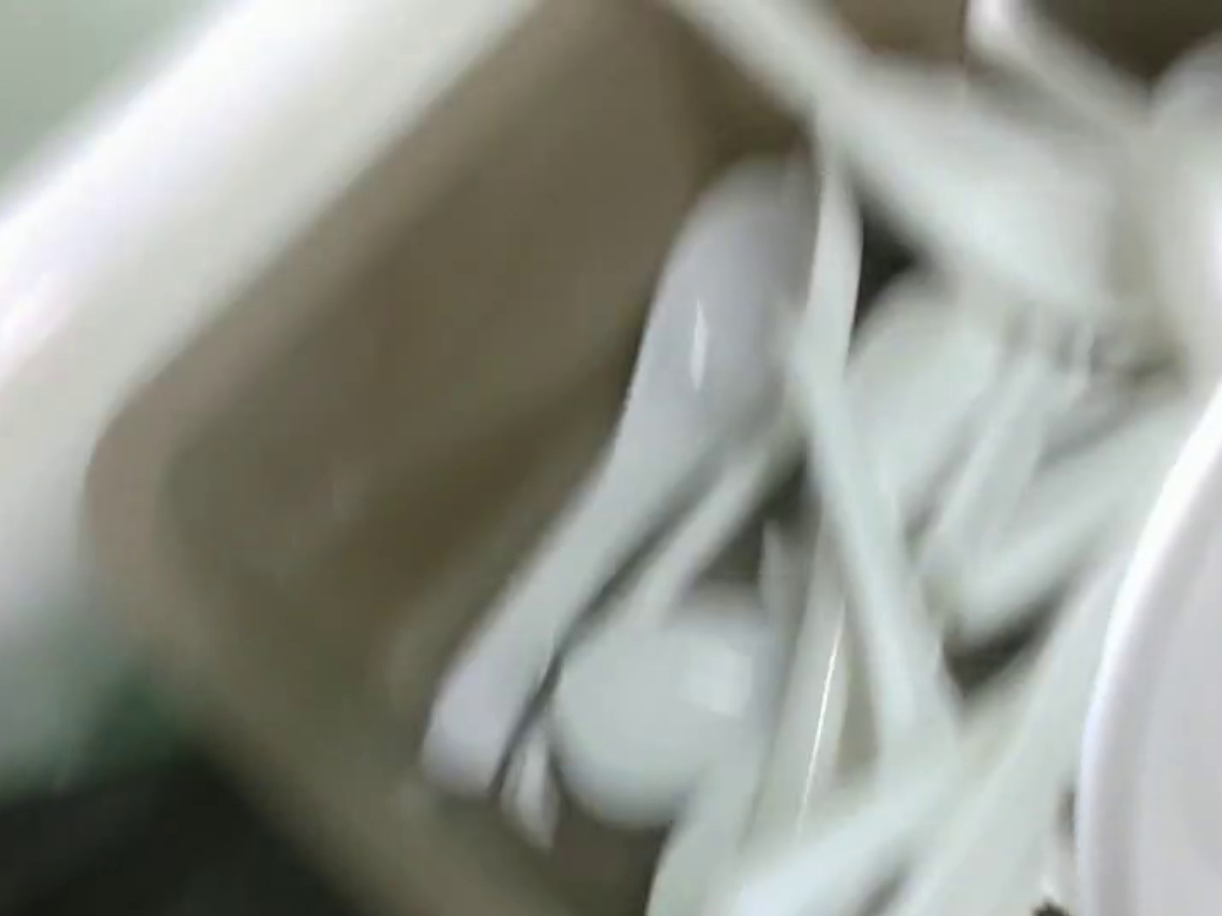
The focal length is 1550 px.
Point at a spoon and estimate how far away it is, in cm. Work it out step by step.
Location: (730, 284)
Edges: (473, 792), (798, 177)
Size in the image = √((798 − 473)² + (792 − 177)²) = 696 px
Physical size ≈ 15.5 cm
Distance = focal length × physical size / size in the image = 1550 × 15.5 / 696 = 34.5 cm
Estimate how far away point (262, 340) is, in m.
0.28
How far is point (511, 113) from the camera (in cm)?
30.5
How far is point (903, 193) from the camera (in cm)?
33.9
